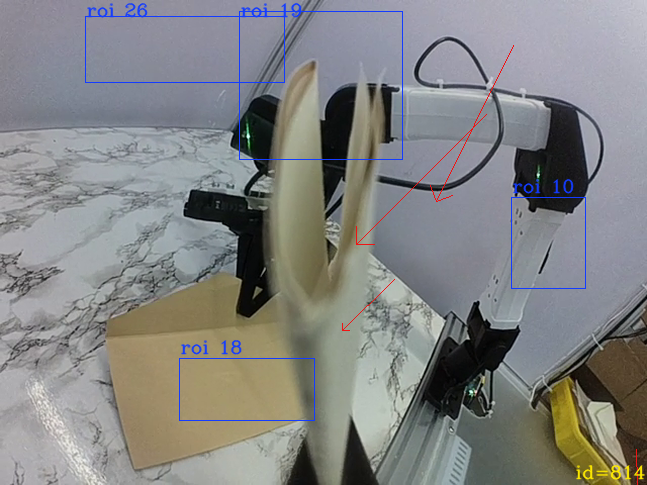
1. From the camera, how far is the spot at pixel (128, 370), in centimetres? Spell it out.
twenty-six centimetres
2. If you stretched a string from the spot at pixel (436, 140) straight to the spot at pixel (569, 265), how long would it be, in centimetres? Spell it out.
thirty-nine centimetres
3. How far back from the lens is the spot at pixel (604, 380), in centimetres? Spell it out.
one hundred forty-seven centimetres
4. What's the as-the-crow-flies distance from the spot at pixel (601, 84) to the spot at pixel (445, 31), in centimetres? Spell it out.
thirty-five centimetres
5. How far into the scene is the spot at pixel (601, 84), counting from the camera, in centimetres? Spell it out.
forty-eight centimetres
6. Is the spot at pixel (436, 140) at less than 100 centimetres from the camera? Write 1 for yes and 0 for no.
1
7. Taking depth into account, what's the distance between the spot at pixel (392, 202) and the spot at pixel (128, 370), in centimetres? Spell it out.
sixty-three centimetres
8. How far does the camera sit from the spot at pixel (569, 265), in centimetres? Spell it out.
fifty-nine centimetres
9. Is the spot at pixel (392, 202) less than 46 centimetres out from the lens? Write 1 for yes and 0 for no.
0
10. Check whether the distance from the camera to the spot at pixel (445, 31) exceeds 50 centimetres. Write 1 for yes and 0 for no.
1
